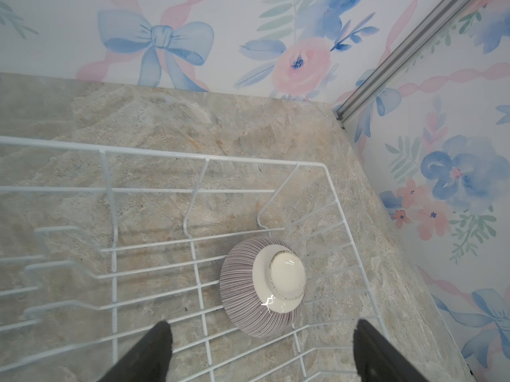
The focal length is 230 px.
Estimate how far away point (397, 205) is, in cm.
60.1
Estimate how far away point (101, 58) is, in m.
0.295
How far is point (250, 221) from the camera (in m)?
0.347
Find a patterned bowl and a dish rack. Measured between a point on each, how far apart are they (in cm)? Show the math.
Patterned bowl: at (262, 279), depth ≈ 23.7 cm
Dish rack: at (72, 334), depth ≈ 20.6 cm
Offset across the image ≈ 17.8 cm
Depth offset = 23.7 - 20.6 = 3.1 cm
Distance = √(offset across the image² + depth offset²) = √(17.8² + 3.1²) = 18.1 cm
